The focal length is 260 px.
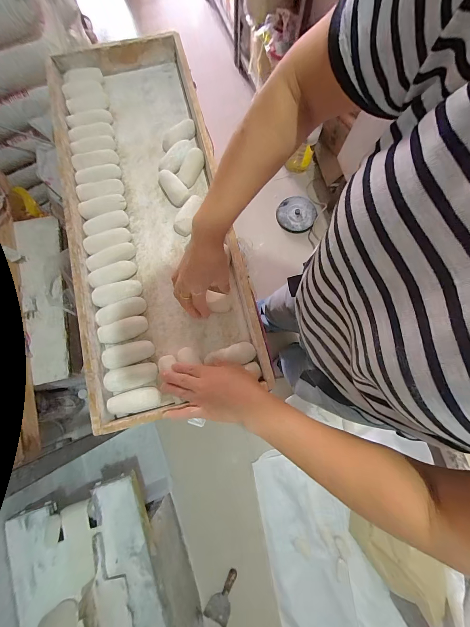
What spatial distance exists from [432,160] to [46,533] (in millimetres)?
1206

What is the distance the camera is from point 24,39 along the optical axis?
2.334 feet

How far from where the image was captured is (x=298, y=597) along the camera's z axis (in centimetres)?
105.7

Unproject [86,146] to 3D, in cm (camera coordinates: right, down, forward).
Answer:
(-31.3, -35.3, 54.6)

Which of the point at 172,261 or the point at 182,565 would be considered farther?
the point at 182,565

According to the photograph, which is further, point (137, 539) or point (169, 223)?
point (137, 539)

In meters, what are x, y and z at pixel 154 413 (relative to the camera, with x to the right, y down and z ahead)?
(-0.127, 0.157, 0.405)

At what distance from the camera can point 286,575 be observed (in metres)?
1.011

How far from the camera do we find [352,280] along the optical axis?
233mm

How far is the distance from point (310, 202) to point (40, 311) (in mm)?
1297

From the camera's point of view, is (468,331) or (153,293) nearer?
(468,331)

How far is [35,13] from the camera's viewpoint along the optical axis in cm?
67.6

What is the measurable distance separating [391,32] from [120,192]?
0.489m

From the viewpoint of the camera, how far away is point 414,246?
184 millimetres

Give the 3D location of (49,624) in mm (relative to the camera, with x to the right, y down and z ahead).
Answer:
(-492, 824, 686)

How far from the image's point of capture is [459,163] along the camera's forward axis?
6.18 inches

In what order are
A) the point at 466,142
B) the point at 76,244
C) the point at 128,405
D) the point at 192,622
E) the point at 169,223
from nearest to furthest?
1. the point at 466,142
2. the point at 128,405
3. the point at 76,244
4. the point at 169,223
5. the point at 192,622

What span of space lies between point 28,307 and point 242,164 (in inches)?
27.31

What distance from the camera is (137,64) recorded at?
61.3cm

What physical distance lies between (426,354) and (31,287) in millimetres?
879

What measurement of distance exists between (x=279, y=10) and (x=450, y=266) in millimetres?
1590

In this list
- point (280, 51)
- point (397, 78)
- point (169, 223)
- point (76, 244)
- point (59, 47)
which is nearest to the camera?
point (397, 78)

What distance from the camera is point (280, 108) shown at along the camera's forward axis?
0.280 metres
